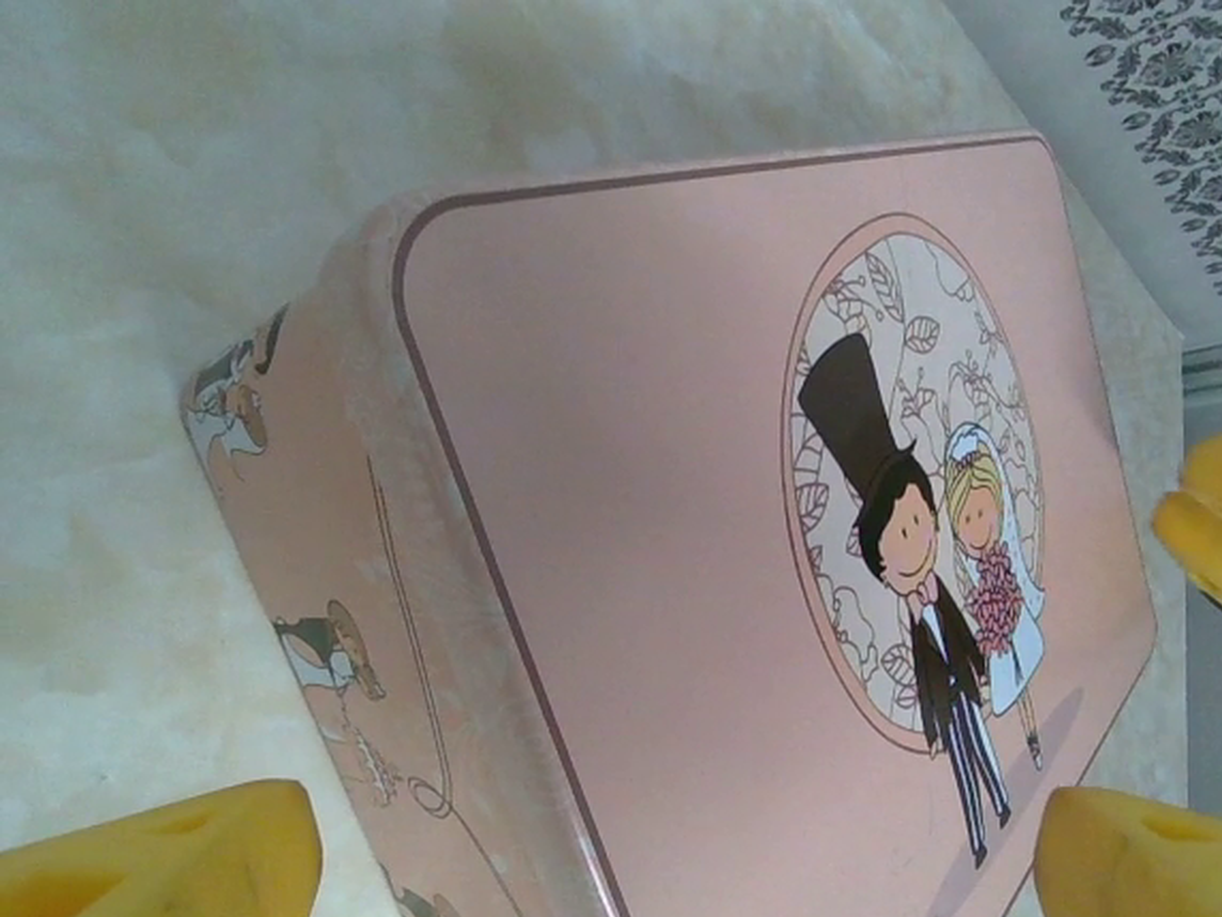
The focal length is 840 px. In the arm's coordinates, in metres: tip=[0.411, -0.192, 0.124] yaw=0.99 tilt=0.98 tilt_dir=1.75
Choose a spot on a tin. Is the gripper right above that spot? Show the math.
Tin: pixel (644, 537)
Spot straight below the gripper: (535, 799)
Offset right in the image ≈ 0.016 m
Offset up in the image ≈ 0.036 m
Image right, in the arm's axes = (cos(yaw), sin(yaw)) = (cos(0.99), sin(0.99)) = (0.549, 0.836)
Image up, in the arm's axes = (-sin(yaw), cos(yaw)) = (-0.836, 0.549)
Move = offset right · image right + offset up · image up = 0.016 · (0.549, 0.836) + 0.036 · (-0.836, 0.549) = (-0.021, 0.033) m
New position = tip + move = (0.411, -0.192) + (-0.021, 0.033) = (0.390, -0.159) m
Distance to move = √((-0.021)² + 0.033²) = 0.039 m
Lined up (within 0.02 m)? 0.039 ≥ 0.02, so no
